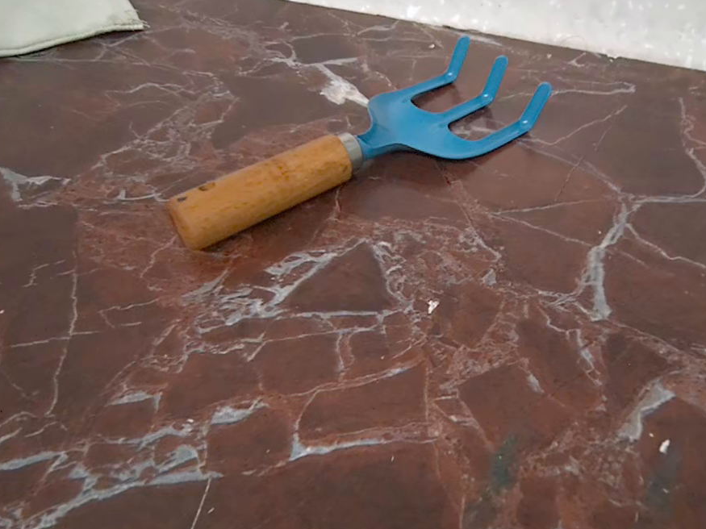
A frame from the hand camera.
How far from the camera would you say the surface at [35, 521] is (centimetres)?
19.0 cm

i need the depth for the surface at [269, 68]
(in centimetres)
36.7 cm

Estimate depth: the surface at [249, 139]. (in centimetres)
31.6 cm

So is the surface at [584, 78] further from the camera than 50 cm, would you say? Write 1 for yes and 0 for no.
0

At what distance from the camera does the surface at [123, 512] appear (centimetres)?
18.7 cm

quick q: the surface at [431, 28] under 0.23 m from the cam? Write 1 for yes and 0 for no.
0

